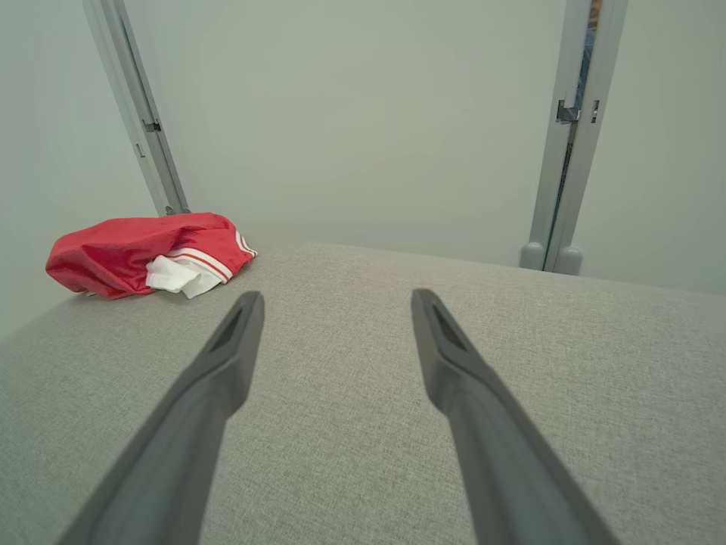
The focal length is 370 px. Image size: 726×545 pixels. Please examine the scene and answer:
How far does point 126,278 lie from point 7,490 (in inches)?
10.12

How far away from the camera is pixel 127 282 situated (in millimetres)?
448

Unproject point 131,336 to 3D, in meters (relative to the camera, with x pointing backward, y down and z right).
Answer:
(-0.388, 0.071, -0.256)

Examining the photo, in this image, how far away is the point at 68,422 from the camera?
0.981 feet

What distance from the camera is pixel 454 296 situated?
0.41 meters

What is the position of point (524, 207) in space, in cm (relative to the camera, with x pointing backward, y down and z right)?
(-75.8, -12.6, 31.1)

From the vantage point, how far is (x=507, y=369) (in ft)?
1.03

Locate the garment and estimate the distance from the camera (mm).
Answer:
(120,253), 437 mm

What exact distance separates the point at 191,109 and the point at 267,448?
95.5cm

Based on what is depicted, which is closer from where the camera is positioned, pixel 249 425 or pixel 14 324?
pixel 249 425

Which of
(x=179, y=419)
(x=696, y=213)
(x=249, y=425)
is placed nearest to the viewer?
(x=179, y=419)

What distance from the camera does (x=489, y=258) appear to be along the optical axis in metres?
0.83

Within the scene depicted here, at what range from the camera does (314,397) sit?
0.30 metres

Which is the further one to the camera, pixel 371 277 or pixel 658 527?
pixel 371 277

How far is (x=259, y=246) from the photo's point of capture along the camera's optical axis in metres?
0.56

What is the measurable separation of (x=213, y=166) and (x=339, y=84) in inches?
17.76

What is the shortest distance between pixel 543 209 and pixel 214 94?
0.80 metres

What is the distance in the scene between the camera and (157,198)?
100.7 centimetres
